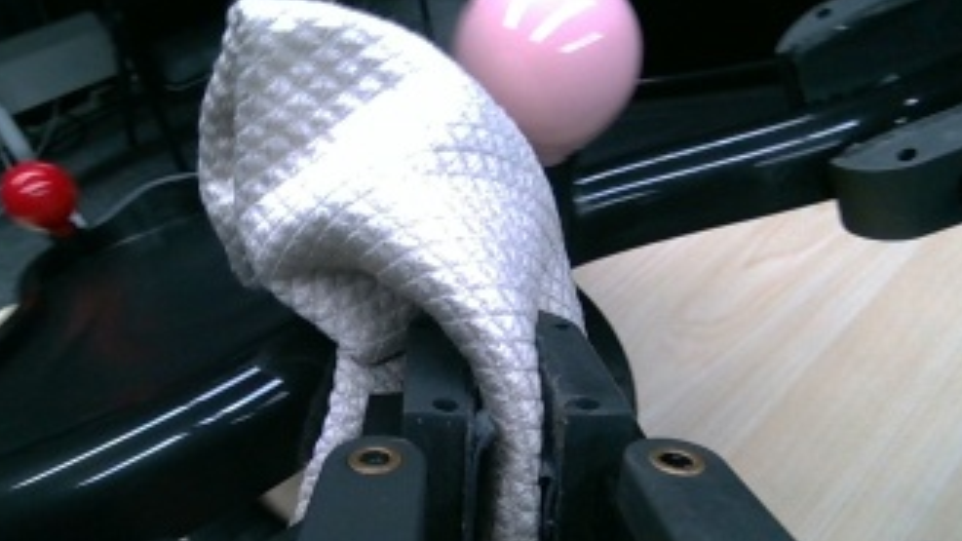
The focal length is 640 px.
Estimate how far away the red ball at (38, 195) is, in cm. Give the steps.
True span ≈ 2.9 cm
Edges: (36, 227), (41, 163)
Span in the image = √((41 - 36)² + (227 - 163)²) = 64 px
Distance from the camera = focal length × true span / span in the image = 640 × 2.9 / 64 = 29.0 cm
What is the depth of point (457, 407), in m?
0.080
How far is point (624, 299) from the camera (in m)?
0.411
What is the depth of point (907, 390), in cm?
34.9
